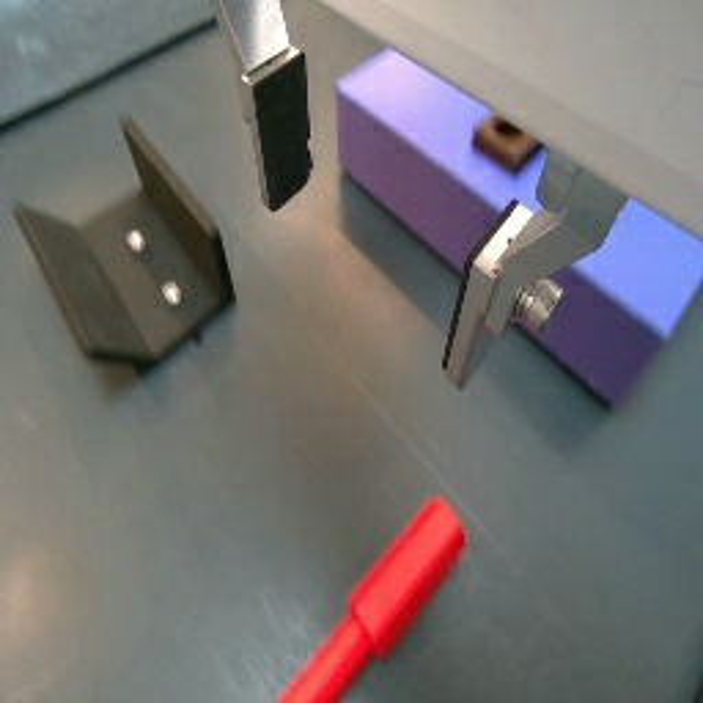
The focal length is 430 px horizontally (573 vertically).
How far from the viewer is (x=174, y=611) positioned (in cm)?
19.8

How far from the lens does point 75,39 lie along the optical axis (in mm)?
394

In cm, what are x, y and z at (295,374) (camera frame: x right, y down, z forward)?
(-2.9, 1.1, 25.6)

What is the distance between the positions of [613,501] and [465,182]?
0.152m

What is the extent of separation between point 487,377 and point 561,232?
167 mm

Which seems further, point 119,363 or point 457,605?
point 119,363

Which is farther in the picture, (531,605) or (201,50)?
(201,50)

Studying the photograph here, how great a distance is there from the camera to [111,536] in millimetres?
214

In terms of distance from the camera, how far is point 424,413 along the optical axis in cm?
24.3

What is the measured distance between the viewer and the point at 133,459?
233mm

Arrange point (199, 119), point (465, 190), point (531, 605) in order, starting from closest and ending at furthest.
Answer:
point (531, 605) < point (465, 190) < point (199, 119)

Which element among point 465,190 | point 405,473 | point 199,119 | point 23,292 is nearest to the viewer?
point 405,473

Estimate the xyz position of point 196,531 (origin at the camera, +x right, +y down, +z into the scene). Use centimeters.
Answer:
(-7.4, 6.8, 21.5)

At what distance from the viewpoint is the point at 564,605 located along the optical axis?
19.7 centimetres

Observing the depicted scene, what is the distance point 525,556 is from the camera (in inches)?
8.14

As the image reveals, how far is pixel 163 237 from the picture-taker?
0.301 m

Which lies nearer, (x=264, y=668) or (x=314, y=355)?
(x=264, y=668)

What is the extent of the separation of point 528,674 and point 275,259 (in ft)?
0.756

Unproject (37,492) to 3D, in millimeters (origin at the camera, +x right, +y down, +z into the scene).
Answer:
(-163, 57, 225)

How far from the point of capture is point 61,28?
389mm

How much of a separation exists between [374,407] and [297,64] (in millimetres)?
142

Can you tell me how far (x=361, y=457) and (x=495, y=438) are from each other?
0.075 meters

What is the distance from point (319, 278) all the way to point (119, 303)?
0.129 m
